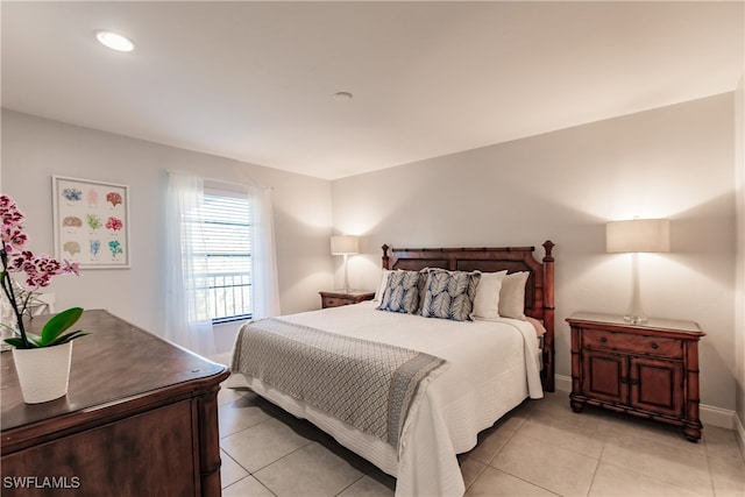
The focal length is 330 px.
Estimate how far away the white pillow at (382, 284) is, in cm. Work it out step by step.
Opposite edges: (389, 270), (375, 301)
Real span ≈ 39.2 cm
Span in the image = √((389 - 375)² + (301 - 270)²) = 34 px
Distance from the camera = focal length · real span / span in the image = 330 · 39.2 / 34 = 380.5 cm
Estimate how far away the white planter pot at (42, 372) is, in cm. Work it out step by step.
Opposite edges: (41, 347), (41, 403)
Real span ≈ 13.4 cm
Span in the image = 403 - 347 = 56 px
Distance from the camera = focal length · real span / span in the image = 330 · 13.4 / 56 = 79.0 cm
